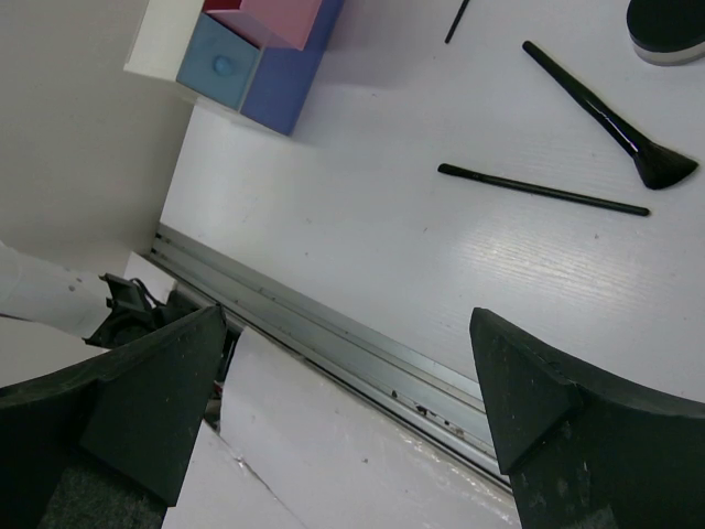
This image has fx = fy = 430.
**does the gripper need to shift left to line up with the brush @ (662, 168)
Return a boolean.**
False

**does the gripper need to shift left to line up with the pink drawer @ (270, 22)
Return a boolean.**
True

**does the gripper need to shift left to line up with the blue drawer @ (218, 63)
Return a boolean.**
True

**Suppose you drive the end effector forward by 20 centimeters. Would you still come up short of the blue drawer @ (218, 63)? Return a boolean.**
True

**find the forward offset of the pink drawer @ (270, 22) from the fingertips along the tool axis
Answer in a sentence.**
To be level with the pink drawer @ (270, 22), the gripper must still advance 36.2 centimeters.

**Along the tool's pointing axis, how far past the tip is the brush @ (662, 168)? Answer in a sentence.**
Measured along the approach axis, the fingertips are short of the brush @ (662, 168) by 15.3 centimeters.

